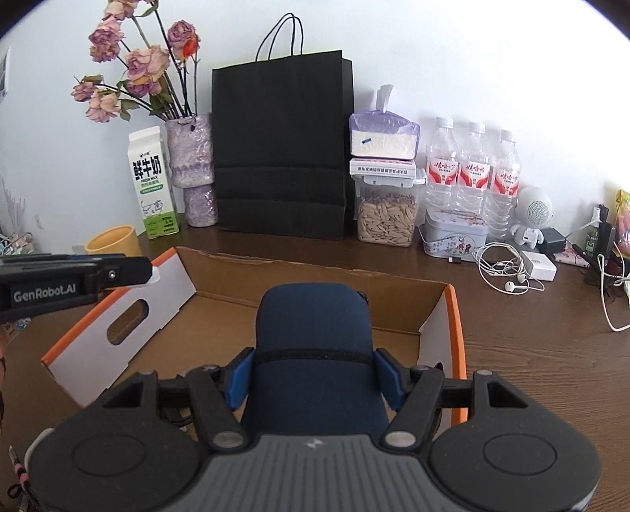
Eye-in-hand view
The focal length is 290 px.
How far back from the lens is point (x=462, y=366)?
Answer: 17.6 centimetres
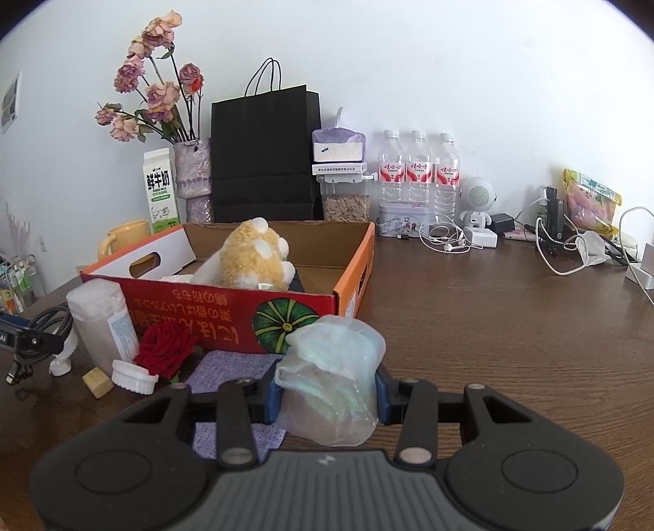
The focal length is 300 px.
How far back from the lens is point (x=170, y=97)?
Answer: 50.6 centimetres
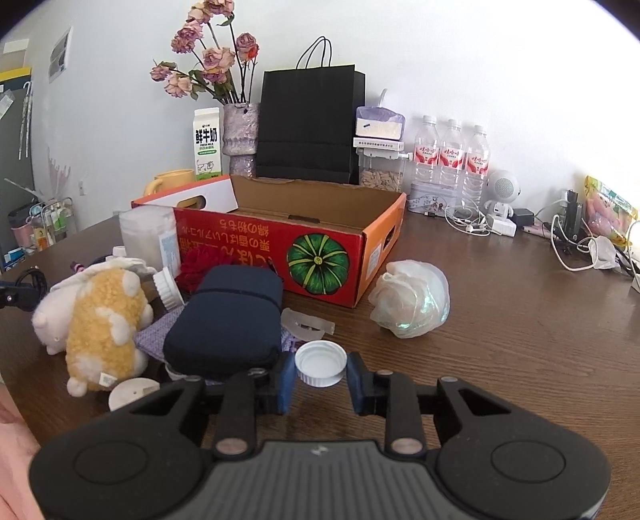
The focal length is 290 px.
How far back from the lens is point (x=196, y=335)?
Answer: 16.5 centimetres
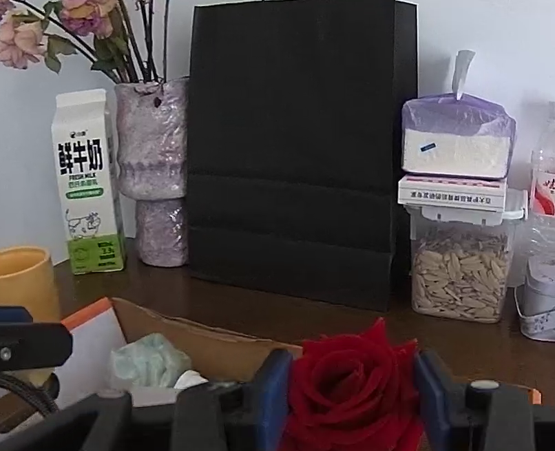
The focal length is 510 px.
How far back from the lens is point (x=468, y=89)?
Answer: 53.6 centimetres
